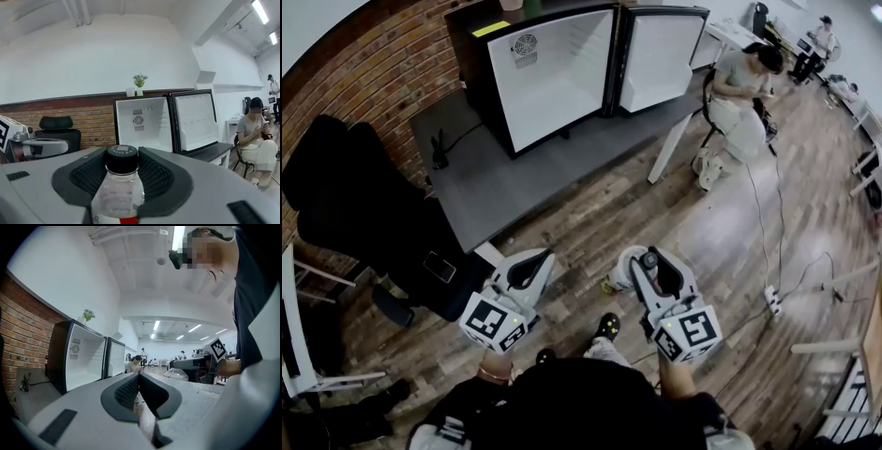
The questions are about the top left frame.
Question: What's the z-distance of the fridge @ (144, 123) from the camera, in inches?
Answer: approximately 34.6 in

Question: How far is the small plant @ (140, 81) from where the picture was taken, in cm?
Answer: approximately 88.5 cm

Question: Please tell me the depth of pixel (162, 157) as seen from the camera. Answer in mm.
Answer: approximately 84 mm

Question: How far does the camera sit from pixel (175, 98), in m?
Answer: approximately 0.671 m

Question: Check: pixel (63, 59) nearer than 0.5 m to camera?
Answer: no

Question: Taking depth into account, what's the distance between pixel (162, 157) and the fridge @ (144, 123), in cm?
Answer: approximately 79.8 cm

